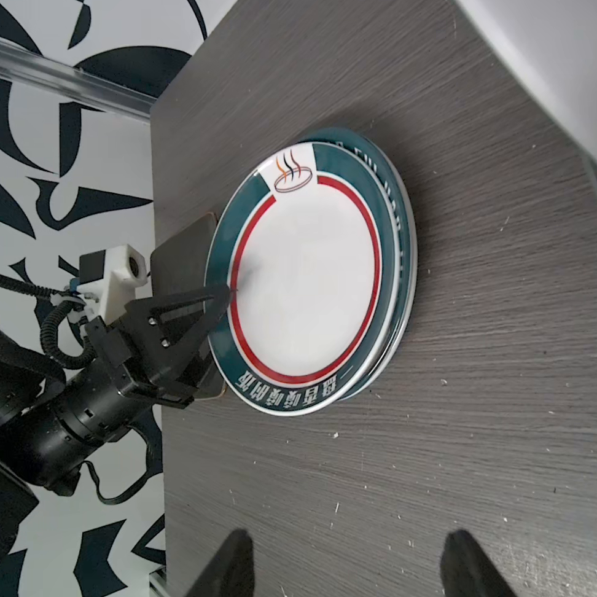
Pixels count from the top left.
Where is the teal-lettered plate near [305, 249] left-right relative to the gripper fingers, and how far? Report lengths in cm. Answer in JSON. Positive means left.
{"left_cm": 3.6}
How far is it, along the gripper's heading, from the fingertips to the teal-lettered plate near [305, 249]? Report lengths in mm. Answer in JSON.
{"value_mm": 282}
